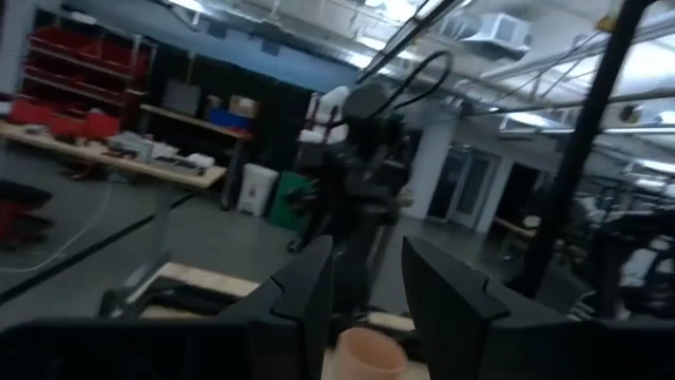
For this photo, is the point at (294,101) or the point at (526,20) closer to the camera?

Comparing how far the point at (294,101) and the point at (526,20) are from the camera, the nearer is the point at (526,20).

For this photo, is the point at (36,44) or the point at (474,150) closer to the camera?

Comparing how far the point at (36,44) and the point at (474,150) are from the camera, the nearer is the point at (36,44).

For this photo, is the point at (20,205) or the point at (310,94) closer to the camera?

Comparing how far the point at (20,205) and the point at (310,94) are from the camera, the nearer is the point at (20,205).

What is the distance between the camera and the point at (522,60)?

The range from the camera to the point at (522,60) is 4.10 m.

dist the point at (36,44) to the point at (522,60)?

Straight-line distance, the point at (36,44) to the point at (522,60): 5.66 m.

